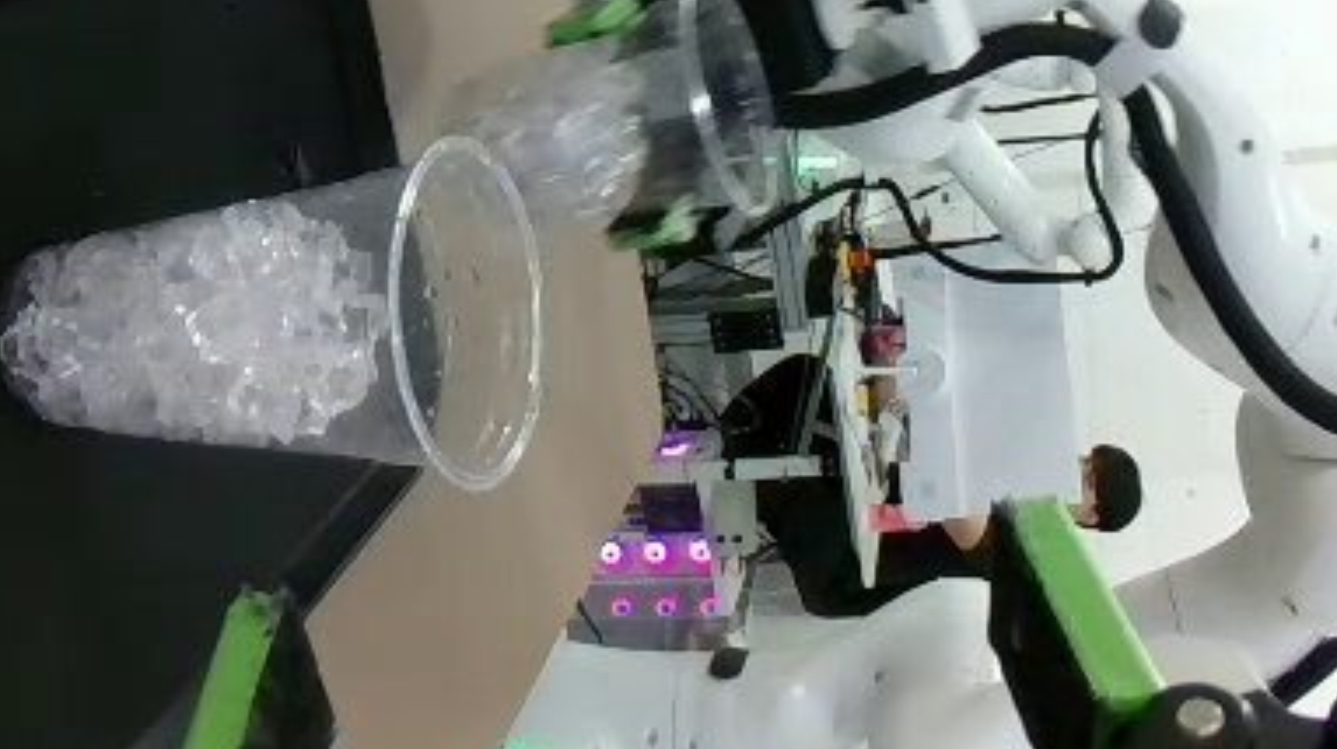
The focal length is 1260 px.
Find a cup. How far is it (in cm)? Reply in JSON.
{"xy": [355, 316], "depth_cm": 29.4}
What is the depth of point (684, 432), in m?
3.01
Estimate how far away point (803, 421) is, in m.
2.95
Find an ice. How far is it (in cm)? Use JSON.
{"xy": [232, 323], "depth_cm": 30.9}
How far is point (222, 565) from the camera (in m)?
0.45
